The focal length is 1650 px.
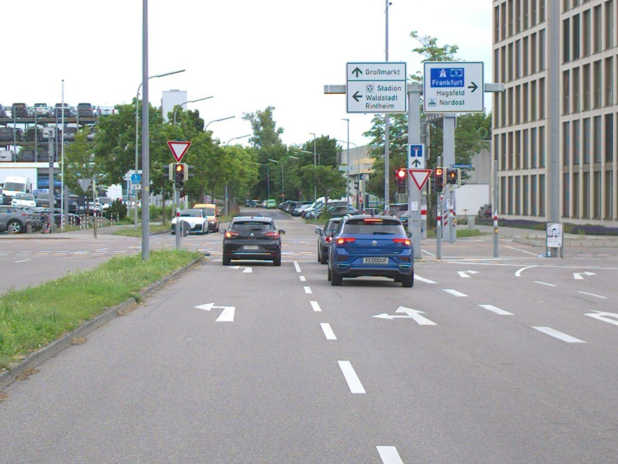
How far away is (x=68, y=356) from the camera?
16639 millimetres

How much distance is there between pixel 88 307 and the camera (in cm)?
2212

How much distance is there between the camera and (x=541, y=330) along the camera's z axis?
73.7 feet

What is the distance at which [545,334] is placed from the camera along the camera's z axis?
21.3m

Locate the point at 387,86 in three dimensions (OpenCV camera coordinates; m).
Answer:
(2.69, -4.94, 56.62)

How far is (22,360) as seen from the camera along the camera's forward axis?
14.2 meters

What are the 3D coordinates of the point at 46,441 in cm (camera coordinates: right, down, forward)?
(-173, 137, 1081)

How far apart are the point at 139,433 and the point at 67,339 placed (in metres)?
6.29

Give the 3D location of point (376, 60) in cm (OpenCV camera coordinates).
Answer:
(231, -583, 5664)

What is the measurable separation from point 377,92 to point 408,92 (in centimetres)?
108

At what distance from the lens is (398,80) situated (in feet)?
186

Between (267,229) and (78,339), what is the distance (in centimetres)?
2988

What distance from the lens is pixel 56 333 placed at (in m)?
17.3

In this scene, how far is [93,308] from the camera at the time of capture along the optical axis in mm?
22210

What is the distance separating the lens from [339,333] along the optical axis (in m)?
20.7
